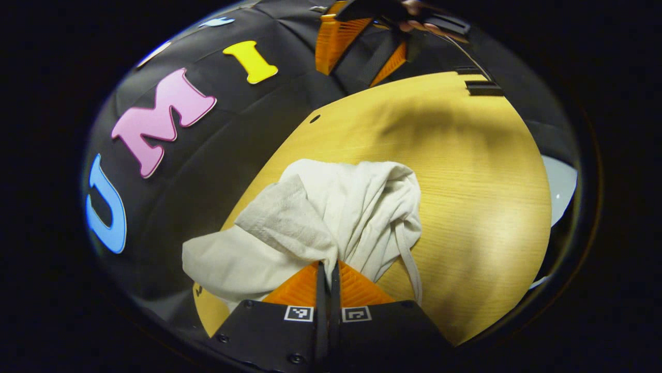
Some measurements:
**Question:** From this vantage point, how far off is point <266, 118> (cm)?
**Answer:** Approximately 55 cm

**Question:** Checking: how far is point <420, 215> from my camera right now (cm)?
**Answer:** Approximately 16 cm

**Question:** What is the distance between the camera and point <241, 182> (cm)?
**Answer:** Approximately 52 cm

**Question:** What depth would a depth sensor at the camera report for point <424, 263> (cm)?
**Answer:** Approximately 12 cm

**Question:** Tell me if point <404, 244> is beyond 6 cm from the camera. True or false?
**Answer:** True

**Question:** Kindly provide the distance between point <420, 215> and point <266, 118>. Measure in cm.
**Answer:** Approximately 62 cm

